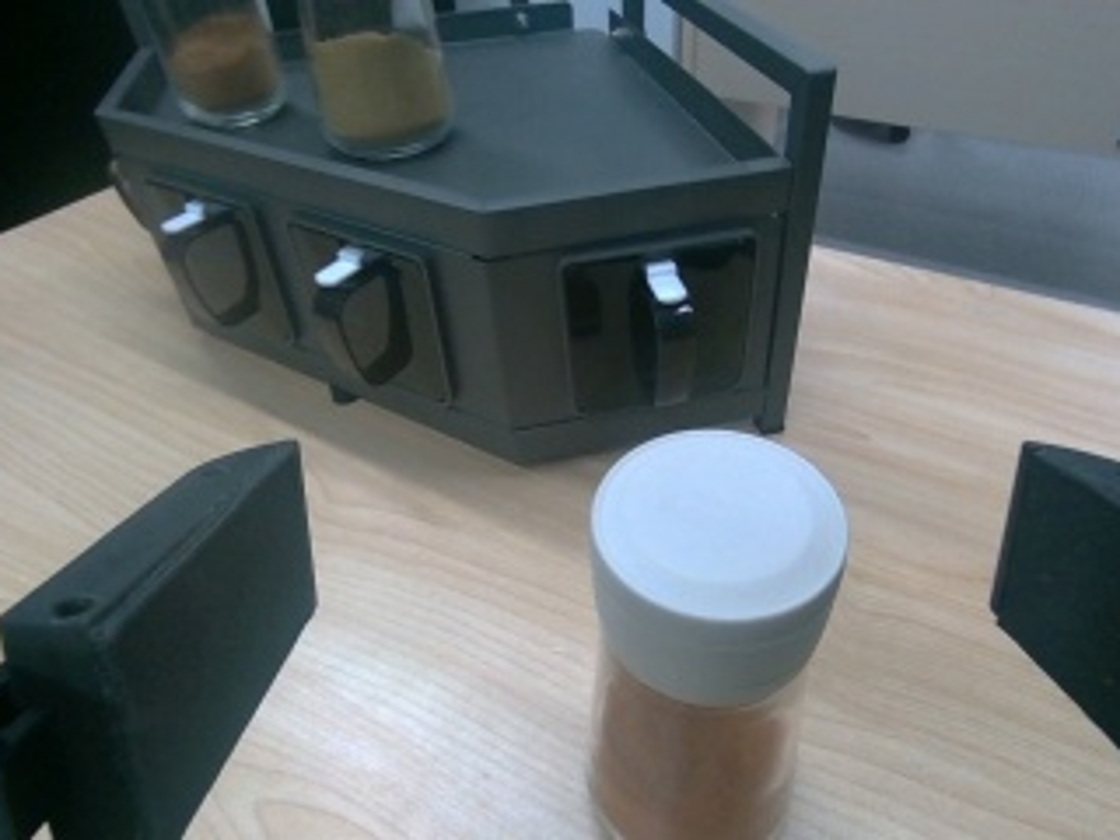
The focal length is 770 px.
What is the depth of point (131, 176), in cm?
38.6
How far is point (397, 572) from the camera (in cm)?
32.1
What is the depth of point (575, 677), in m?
0.28
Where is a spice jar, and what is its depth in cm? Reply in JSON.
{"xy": [715, 519], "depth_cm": 16.3}
